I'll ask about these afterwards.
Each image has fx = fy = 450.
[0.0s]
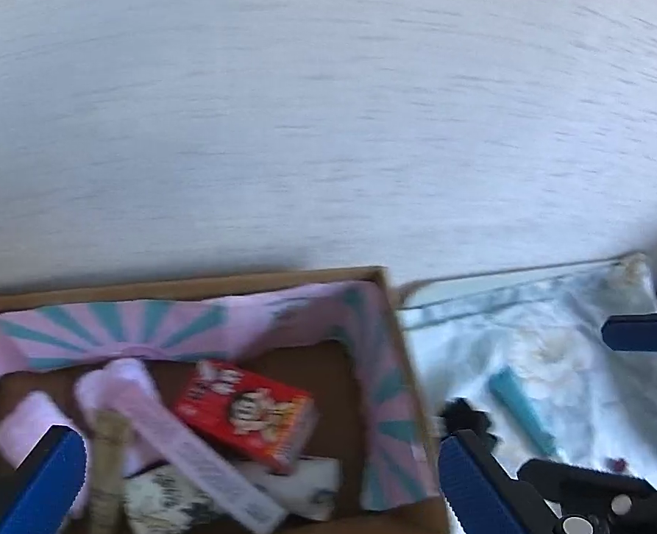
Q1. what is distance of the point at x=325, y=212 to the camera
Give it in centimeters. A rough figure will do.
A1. 28

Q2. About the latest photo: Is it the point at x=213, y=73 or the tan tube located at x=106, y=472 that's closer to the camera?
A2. point at x=213, y=73

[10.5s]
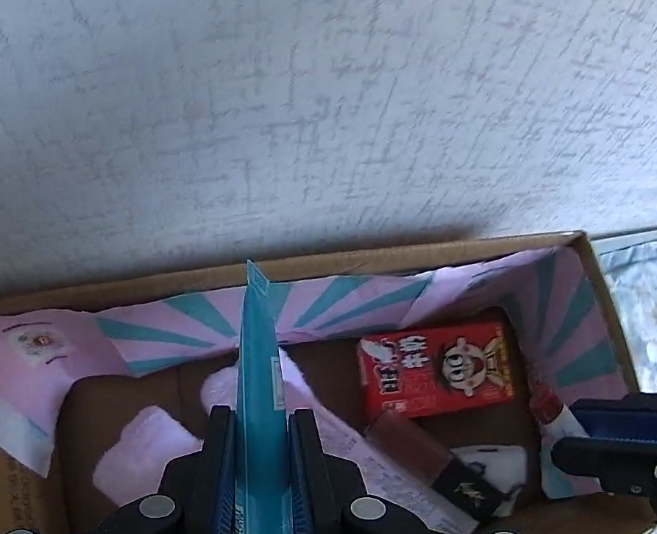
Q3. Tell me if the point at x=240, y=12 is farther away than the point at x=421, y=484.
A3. nope

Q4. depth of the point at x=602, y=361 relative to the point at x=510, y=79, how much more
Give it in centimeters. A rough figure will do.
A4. 7

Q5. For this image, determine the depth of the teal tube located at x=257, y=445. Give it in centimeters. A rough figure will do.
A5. 11

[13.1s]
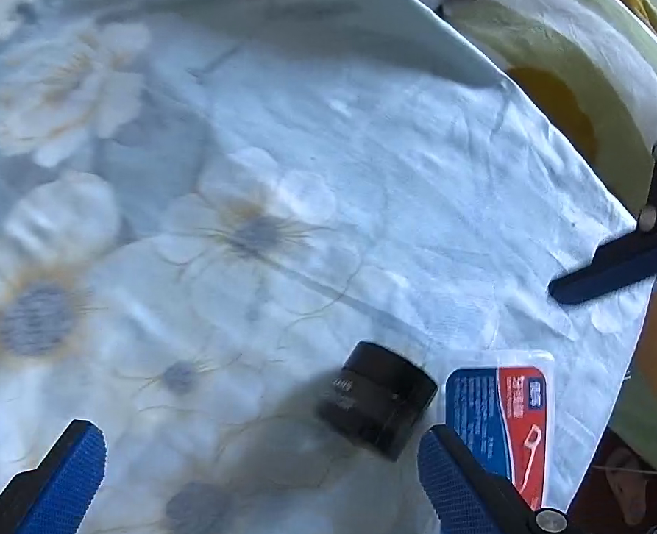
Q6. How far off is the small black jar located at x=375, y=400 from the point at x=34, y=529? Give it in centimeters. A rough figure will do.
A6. 13

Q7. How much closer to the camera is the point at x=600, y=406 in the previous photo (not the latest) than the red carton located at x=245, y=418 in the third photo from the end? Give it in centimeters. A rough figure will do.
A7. 8

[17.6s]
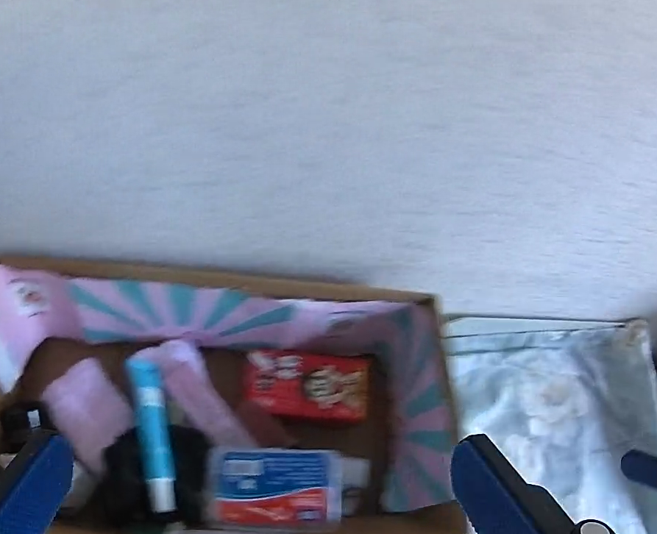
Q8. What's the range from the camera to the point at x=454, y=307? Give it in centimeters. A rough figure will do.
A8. 40

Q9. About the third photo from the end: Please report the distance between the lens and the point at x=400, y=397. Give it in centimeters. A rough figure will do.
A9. 24

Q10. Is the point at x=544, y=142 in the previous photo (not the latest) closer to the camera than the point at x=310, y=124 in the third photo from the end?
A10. nope

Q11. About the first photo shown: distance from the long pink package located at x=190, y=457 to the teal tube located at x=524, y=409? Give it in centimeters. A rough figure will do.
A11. 30

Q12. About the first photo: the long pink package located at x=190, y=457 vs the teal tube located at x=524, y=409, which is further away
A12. teal tube

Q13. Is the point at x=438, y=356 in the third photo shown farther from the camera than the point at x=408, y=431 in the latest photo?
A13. nope

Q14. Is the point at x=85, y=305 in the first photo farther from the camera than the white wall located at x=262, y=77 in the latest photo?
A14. yep

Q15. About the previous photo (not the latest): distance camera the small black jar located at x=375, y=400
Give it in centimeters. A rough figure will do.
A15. 17

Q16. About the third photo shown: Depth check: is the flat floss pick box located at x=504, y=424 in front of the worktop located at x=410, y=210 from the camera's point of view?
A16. yep

